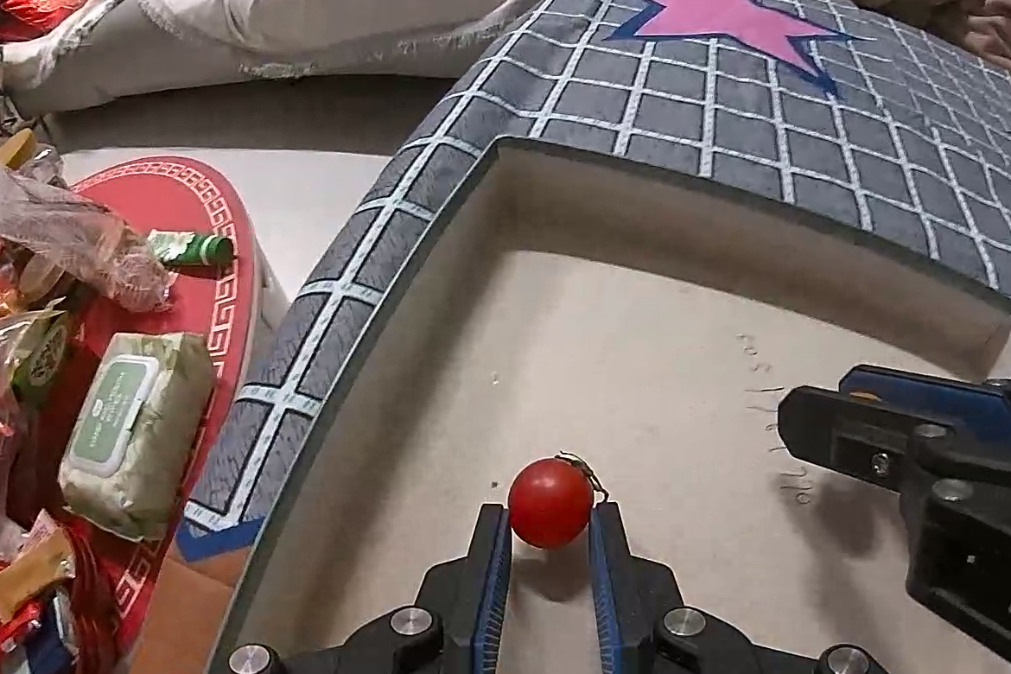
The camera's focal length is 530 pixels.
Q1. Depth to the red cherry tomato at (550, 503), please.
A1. The camera is 5in from the red cherry tomato at (550, 503).

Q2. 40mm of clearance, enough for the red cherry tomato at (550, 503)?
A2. Yes.

